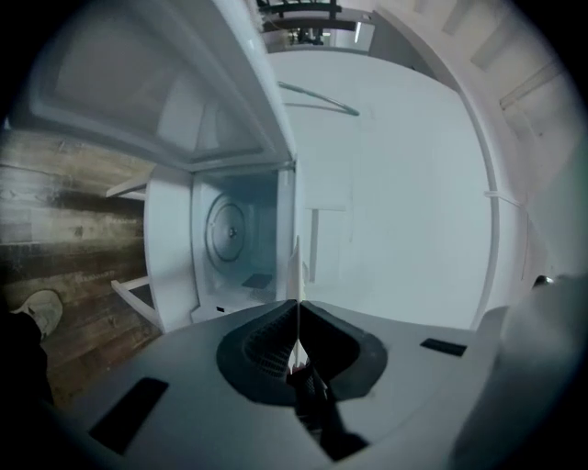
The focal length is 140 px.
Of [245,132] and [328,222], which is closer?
[245,132]

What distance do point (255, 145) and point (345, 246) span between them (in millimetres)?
528

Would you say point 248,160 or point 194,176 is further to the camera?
point 194,176

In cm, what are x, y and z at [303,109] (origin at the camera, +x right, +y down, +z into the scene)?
(4.3, -64.2, 57.5)

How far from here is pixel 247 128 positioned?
139 millimetres

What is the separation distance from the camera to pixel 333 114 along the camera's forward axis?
565 millimetres

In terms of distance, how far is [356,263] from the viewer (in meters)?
0.584

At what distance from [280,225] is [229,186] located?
0.239 metres

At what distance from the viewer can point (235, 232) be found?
16.71 inches

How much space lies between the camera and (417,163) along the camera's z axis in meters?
0.537

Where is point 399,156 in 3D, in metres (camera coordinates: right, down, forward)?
(0.519, -0.387, 0.546)

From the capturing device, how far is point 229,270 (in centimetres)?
39.0

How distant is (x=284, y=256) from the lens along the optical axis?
0.812 ft

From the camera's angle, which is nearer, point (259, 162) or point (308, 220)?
point (259, 162)

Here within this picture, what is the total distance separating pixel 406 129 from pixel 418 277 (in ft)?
2.623

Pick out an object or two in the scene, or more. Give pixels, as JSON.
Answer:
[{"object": "plate", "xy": [296, 265]}]

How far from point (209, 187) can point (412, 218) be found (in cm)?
81.2

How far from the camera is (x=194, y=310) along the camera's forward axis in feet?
0.933
